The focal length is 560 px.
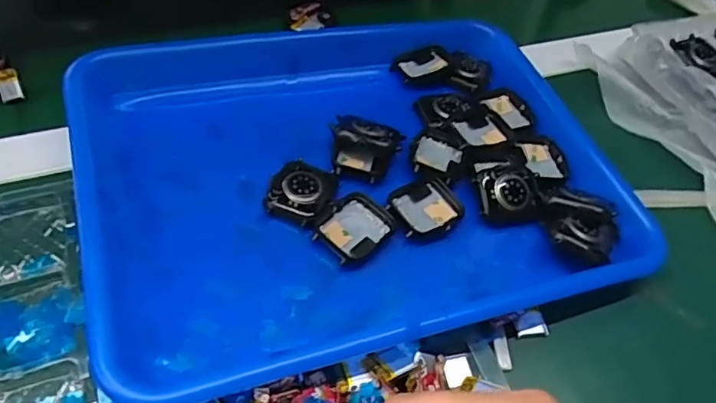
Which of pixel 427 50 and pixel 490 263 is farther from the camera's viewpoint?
pixel 427 50

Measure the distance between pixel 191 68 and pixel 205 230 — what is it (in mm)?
132

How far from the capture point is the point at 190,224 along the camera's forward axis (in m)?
0.316

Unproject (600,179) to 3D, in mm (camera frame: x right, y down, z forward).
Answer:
(163, -15, 378)

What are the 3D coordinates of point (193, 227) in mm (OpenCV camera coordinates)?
(-92, 15, 315)

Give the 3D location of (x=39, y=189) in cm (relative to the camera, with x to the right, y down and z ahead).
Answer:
(-19.8, -0.7, 35.0)

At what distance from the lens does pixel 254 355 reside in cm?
27.6

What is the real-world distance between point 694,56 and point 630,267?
7.22 inches

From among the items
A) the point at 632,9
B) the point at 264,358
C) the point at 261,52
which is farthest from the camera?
the point at 632,9

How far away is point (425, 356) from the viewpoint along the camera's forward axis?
289 mm

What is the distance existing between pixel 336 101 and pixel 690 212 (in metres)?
0.260

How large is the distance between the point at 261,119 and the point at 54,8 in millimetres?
841

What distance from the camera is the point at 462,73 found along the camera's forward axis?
434mm

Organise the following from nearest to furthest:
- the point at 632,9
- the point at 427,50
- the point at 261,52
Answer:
the point at 261,52 → the point at 427,50 → the point at 632,9

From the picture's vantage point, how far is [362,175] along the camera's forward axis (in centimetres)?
35.4

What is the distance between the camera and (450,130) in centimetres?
38.8

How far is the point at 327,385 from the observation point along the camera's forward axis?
27.8cm

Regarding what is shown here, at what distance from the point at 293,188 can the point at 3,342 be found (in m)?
0.172

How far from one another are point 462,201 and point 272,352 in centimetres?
15.4

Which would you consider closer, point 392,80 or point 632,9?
point 392,80

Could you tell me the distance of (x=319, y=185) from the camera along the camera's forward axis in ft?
1.119

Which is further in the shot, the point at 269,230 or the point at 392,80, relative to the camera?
the point at 392,80

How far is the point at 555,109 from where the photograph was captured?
413 millimetres
